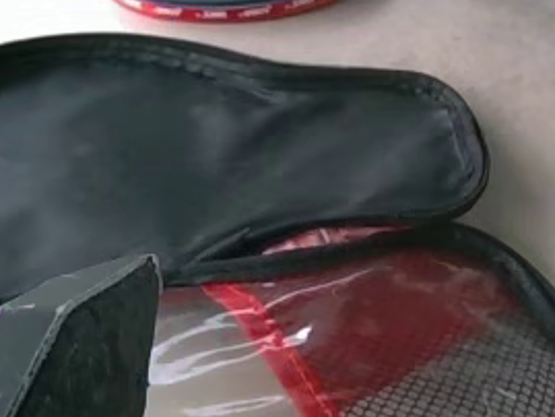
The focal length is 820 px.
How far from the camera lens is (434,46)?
40.7 cm

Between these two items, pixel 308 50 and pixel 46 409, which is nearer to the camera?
pixel 46 409

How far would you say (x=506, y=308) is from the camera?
0.948ft

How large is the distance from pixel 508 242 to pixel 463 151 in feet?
0.145

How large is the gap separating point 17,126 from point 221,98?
90 millimetres

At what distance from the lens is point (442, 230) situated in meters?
0.314

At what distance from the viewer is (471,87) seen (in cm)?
38.4

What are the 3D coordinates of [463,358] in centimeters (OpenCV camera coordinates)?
(6.2, 5.0, 26.7)

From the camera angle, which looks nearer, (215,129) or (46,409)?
(46,409)

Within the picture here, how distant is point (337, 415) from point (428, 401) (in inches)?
1.22

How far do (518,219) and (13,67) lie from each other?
0.812ft

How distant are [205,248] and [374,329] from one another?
0.256ft

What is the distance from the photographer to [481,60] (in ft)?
1.304

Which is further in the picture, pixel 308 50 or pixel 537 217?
pixel 308 50

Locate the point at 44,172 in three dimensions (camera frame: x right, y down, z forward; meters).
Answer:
(-0.095, -0.014, 0.348)

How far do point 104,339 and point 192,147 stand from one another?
27.6 centimetres

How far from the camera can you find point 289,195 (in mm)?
334

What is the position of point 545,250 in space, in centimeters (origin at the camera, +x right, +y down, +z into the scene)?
(10.6, 1.7, 31.5)

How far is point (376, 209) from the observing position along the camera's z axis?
1.056 feet

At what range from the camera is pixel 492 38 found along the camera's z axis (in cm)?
41.0

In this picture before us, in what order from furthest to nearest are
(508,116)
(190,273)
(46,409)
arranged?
(508,116) → (190,273) → (46,409)

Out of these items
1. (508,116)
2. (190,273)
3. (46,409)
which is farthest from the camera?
(508,116)

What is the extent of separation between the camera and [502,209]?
33.1 cm
